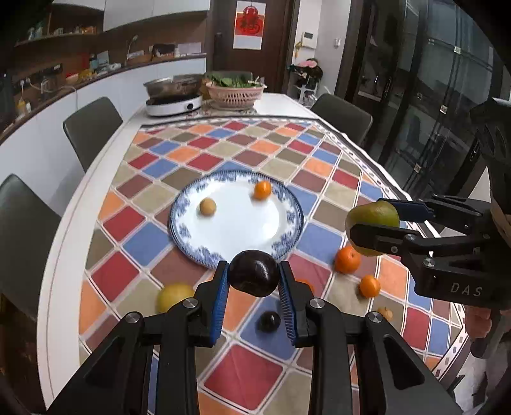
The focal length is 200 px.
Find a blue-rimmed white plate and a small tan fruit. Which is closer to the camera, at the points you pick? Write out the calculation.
Blue-rimmed white plate: pixel (188, 243), depth ≈ 26.8 cm
Small tan fruit: pixel (208, 207), depth ≈ 30.6 cm
Depths: 26.8 < 30.6
Closer to the camera: blue-rimmed white plate
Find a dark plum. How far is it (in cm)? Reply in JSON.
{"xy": [254, 273], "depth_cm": 10.4}
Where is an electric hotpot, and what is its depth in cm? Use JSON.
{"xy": [174, 94], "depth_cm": 59.3}
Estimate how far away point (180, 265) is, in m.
0.26
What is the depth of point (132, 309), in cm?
19.9
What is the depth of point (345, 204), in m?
0.37
